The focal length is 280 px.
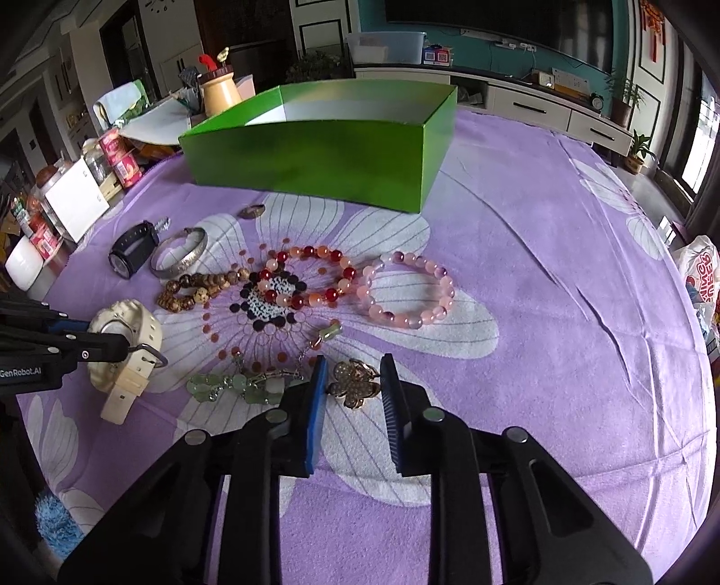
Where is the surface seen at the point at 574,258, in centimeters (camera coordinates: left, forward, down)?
(-17.4, 16.9, -2.7)

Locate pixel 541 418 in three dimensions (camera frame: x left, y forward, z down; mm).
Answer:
(-94, 107, 64)

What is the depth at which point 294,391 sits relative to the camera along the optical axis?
0.301ft

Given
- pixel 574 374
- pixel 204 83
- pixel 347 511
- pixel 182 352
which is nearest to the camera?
pixel 347 511

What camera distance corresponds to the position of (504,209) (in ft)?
0.69

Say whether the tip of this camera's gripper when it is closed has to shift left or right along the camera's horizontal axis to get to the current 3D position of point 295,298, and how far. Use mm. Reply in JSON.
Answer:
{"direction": "left", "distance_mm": 37}

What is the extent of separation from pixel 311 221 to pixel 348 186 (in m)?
0.04

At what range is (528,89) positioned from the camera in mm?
1106

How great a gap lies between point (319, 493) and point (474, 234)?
193 millimetres

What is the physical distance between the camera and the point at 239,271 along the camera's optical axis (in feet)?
0.56

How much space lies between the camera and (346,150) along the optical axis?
186 millimetres

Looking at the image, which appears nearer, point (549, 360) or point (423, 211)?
point (549, 360)

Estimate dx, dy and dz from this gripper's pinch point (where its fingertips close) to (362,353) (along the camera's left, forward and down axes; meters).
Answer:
(-0.002, 0.013, -0.005)

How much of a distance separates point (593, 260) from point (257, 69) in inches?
144.29

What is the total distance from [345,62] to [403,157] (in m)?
1.91

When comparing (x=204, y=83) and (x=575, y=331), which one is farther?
(x=204, y=83)

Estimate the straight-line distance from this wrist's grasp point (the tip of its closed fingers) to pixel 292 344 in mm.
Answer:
42

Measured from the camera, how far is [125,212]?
293mm

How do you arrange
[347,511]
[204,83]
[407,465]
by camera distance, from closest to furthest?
[407,465] < [347,511] < [204,83]

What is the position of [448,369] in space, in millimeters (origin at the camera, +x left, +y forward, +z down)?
(-47, 132, 39)

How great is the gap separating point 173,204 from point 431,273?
12.06 inches

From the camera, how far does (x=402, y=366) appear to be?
135mm

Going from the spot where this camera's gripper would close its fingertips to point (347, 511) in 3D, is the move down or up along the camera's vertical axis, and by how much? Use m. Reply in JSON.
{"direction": "down", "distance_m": 0.059}

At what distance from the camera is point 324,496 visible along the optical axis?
0.10m

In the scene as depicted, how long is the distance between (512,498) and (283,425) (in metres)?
0.06

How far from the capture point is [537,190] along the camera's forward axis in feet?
0.75
